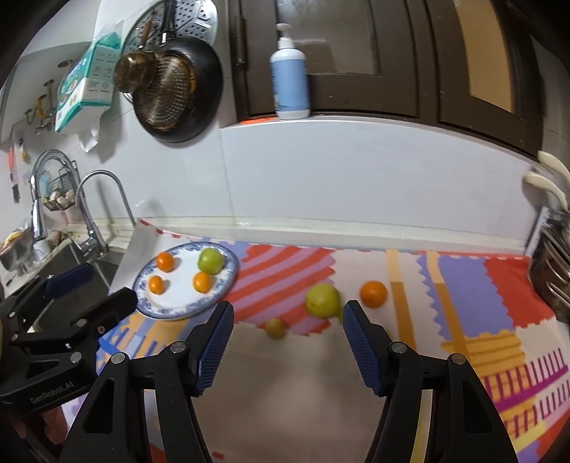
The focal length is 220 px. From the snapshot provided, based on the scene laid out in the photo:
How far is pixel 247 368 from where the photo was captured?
238 millimetres

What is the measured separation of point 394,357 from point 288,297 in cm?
27.4

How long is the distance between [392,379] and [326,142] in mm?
345

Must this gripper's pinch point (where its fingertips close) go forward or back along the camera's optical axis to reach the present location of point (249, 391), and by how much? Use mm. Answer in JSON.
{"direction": "forward", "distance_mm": 82}

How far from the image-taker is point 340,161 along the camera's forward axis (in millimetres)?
342

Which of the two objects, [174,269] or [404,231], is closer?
[404,231]

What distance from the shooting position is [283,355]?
252 mm

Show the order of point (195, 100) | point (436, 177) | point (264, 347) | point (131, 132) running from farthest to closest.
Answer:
point (131, 132)
point (436, 177)
point (195, 100)
point (264, 347)

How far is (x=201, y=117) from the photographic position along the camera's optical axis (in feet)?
1.051

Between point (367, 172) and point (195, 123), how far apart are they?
0.316 m

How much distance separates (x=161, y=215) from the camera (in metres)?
0.501

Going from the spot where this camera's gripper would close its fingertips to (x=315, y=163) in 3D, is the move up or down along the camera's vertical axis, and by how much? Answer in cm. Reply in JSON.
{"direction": "up", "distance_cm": 17.5}

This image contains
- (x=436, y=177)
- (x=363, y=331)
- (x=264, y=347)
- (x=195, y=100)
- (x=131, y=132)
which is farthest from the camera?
(x=131, y=132)

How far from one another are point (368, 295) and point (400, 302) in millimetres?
66

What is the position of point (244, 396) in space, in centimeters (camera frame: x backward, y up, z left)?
(-20.6, -17.4, 5.0)

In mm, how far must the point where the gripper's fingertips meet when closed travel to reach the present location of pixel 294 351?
162

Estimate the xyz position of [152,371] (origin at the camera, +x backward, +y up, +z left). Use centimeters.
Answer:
(-6.1, -4.8, 5.1)

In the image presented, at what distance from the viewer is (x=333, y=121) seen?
0.305 metres

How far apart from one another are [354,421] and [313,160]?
0.378 metres

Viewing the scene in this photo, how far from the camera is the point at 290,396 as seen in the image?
8.04 inches

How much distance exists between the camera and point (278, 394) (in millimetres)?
208

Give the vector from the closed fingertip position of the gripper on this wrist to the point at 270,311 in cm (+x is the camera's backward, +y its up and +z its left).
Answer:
(-18.7, -6.2, 2.8)

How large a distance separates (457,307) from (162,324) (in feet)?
1.571

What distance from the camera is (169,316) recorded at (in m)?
0.296

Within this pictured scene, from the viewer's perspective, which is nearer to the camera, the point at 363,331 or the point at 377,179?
the point at 363,331

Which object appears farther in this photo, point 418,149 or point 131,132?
point 131,132

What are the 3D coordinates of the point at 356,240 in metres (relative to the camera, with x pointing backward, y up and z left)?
(-0.401, 0.009, -0.129)
